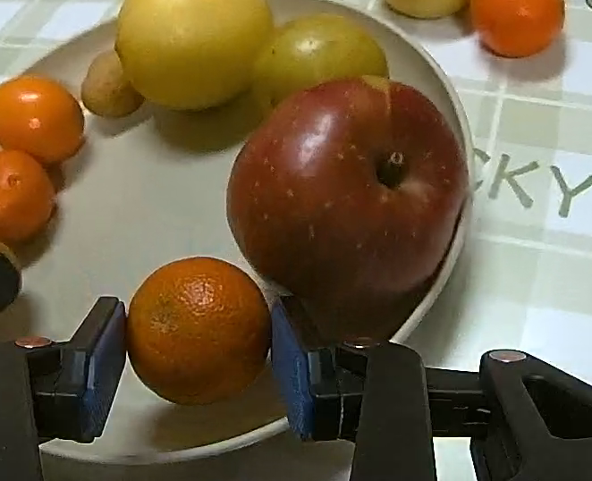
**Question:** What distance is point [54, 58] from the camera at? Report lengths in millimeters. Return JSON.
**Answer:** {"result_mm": 274}

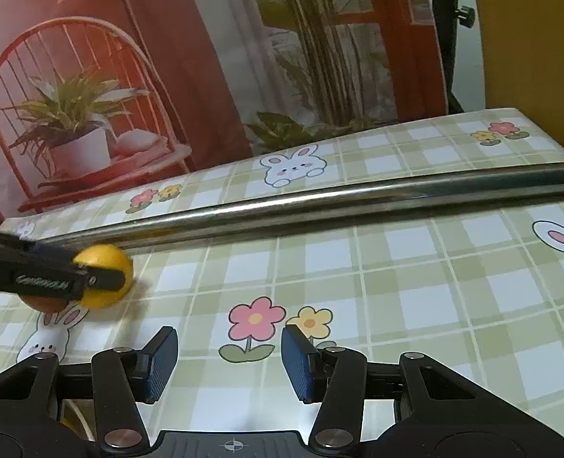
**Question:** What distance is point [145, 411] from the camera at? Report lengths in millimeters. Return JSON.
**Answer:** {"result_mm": 207}

